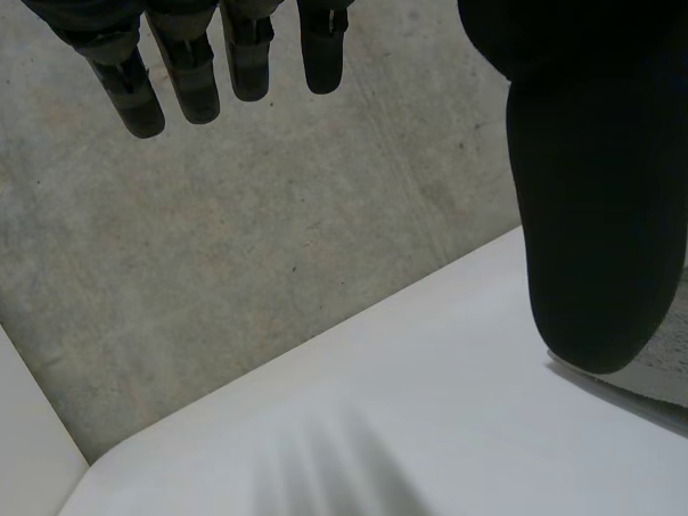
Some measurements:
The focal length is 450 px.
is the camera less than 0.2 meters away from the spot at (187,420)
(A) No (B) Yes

A

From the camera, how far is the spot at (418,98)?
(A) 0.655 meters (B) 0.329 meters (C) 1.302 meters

A

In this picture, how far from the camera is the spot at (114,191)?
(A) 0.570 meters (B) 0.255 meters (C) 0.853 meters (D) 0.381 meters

A

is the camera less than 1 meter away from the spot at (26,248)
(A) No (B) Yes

B

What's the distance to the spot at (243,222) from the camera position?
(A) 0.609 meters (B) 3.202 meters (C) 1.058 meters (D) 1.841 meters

A

